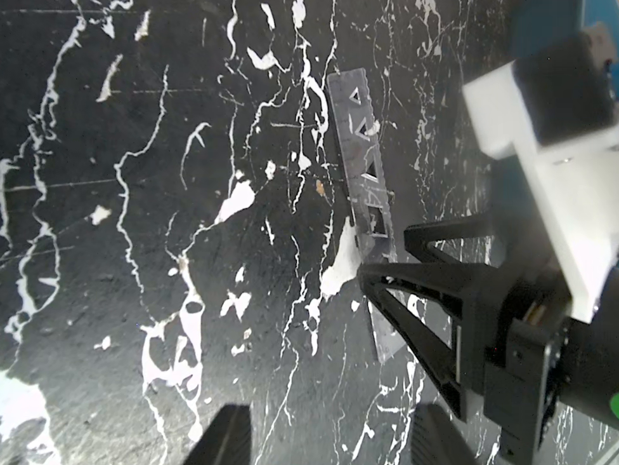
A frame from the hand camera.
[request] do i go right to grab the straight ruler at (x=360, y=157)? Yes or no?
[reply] yes
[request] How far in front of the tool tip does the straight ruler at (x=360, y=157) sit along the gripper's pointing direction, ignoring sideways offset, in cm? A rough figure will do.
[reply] 16
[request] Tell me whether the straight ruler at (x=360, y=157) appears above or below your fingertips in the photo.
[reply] above
